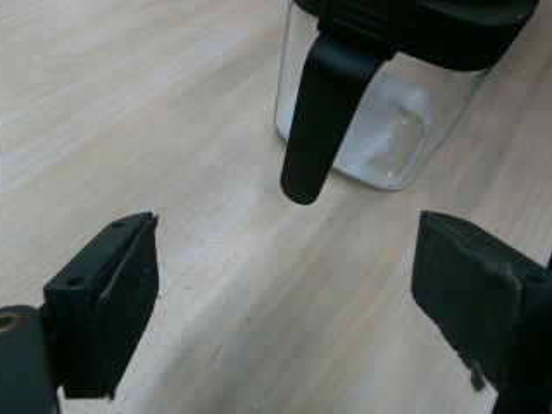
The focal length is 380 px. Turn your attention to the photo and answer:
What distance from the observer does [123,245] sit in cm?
7.7

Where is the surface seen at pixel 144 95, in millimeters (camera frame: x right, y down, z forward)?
(-68, -57, 190)

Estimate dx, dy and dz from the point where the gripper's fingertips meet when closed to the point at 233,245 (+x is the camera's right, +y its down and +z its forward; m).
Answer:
(-0.021, 0.008, 0.035)

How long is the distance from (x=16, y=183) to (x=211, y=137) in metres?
0.086

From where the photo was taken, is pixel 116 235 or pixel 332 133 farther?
pixel 332 133

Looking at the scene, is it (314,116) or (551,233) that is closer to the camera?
(314,116)

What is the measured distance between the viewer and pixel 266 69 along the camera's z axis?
0.693 feet

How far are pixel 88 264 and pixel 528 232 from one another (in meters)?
0.176

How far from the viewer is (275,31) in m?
0.234

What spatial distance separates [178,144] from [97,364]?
12.5 cm

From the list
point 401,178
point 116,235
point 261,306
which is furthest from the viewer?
point 401,178

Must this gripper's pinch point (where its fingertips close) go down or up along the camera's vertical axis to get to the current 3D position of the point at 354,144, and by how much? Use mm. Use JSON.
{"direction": "up", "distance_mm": 33}

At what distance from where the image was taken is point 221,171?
0.168m

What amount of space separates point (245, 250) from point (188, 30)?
0.153 m

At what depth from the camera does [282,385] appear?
0.401 ft

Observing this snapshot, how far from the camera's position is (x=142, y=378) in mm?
118

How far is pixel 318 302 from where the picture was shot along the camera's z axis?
14.0 cm

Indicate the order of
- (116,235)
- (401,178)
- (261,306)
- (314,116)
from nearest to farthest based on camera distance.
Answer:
(116,235) → (314,116) → (261,306) → (401,178)

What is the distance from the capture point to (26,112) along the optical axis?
0.573 feet

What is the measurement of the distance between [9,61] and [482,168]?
0.251 meters

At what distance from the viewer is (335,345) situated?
0.432ft

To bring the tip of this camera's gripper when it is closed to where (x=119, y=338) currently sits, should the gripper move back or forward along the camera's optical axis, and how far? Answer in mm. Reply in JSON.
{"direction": "back", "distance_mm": 43}

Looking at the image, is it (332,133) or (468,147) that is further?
(468,147)

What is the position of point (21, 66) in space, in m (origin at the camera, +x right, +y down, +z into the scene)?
(-0.136, -0.075, 0.192)

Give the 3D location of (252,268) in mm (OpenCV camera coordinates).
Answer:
(-9, 24, 144)

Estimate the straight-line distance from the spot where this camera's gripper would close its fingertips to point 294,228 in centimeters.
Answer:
4.2

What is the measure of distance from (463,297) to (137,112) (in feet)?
0.533
